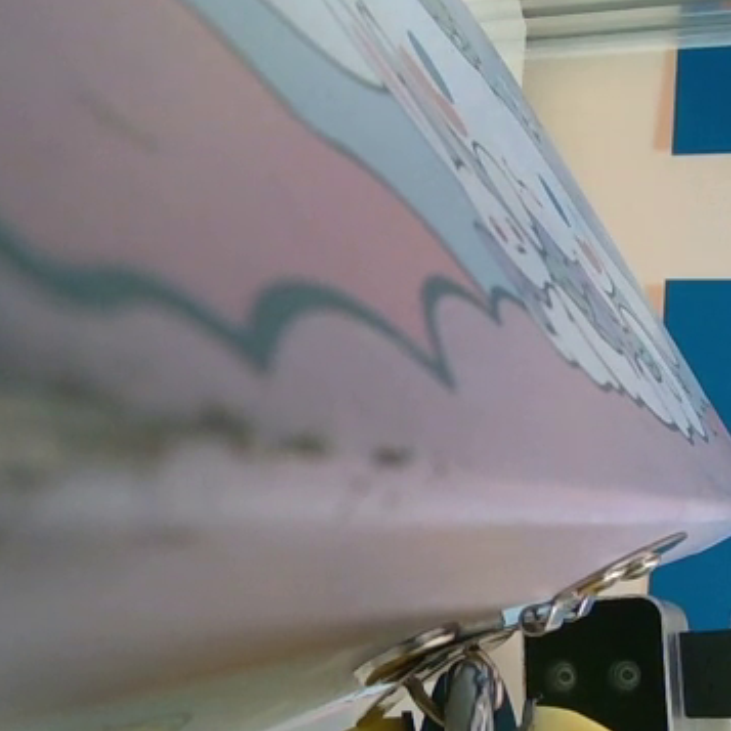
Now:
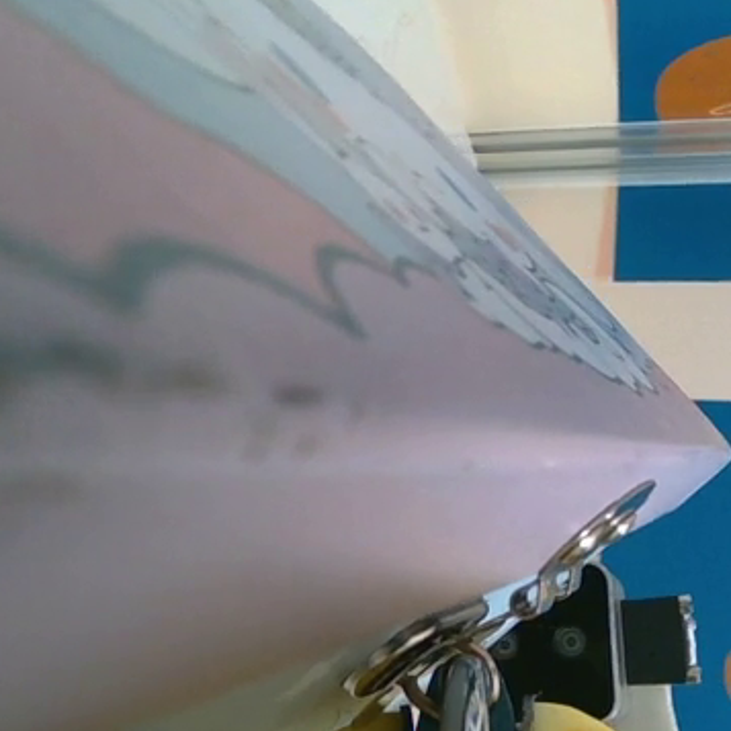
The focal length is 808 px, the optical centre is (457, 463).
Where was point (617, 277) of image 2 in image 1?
[676, 150]
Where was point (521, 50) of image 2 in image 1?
out of view
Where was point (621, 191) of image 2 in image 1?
[682, 54]
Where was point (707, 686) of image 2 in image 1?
out of view
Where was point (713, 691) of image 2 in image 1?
out of view
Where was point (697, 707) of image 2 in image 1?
out of view
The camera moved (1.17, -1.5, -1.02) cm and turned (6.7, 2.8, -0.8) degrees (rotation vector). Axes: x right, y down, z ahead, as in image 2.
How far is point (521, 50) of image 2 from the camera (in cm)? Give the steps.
Match in image 1: out of view, so can't triangulate
Estimated depth: about 65.1 cm
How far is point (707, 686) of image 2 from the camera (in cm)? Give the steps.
Match in image 1: out of view, so can't triangulate
Estimated depth: about 64.5 cm
